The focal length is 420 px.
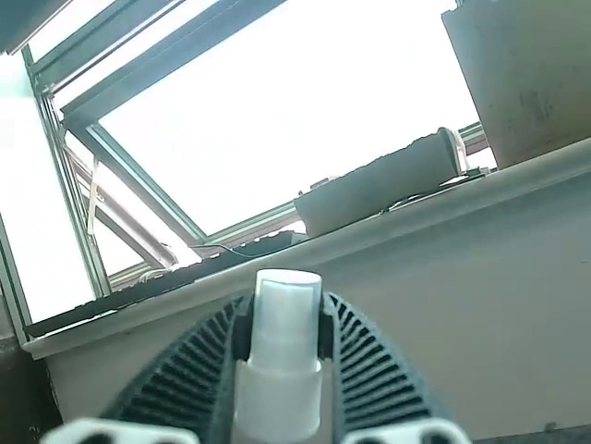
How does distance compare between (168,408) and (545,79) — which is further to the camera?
(545,79)

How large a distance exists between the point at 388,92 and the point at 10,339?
2.669 ft

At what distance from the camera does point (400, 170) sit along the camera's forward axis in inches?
16.76

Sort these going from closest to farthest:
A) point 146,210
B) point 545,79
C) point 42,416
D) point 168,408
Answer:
1. point 168,408
2. point 545,79
3. point 42,416
4. point 146,210

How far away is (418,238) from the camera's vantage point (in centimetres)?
46.3

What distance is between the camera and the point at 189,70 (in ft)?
3.083

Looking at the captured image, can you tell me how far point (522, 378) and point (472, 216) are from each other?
6.94 inches

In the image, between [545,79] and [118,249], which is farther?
[118,249]

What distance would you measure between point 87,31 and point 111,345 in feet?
2.110

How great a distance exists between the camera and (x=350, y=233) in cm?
45.5

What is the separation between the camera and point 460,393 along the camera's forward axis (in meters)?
0.460

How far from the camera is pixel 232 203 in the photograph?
97.7 centimetres

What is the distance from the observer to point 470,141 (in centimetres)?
74.1

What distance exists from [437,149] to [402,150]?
34mm

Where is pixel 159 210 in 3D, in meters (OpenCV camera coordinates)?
(-0.369, -0.030, 1.041)

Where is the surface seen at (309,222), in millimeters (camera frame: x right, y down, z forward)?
(3, 0, 474)

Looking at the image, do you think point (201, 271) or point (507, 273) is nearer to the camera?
point (507, 273)

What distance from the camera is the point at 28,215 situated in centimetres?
86.1

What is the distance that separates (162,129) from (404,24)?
601 mm

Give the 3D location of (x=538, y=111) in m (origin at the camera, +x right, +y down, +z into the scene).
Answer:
(0.232, -0.111, 0.417)

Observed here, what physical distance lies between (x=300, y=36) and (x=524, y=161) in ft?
1.833

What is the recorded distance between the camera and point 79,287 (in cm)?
90.0

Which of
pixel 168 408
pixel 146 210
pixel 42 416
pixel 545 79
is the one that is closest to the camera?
pixel 168 408
